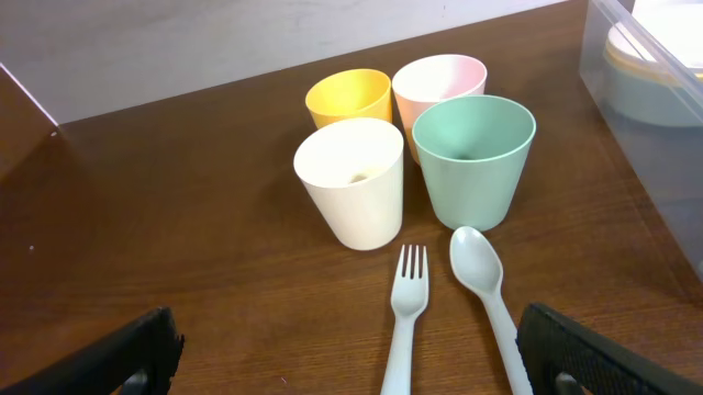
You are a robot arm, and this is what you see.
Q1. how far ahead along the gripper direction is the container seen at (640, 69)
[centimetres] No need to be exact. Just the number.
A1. 19

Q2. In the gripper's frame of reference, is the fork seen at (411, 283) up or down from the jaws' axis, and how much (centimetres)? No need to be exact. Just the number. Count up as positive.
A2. -9

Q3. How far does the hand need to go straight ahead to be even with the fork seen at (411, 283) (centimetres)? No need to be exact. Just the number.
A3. 13

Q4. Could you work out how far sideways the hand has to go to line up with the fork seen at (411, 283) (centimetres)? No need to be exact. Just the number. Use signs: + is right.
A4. 4

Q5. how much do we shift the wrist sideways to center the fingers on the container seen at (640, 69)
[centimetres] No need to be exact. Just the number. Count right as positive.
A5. 20

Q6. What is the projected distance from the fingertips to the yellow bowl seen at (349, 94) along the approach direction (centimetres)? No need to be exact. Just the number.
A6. 28

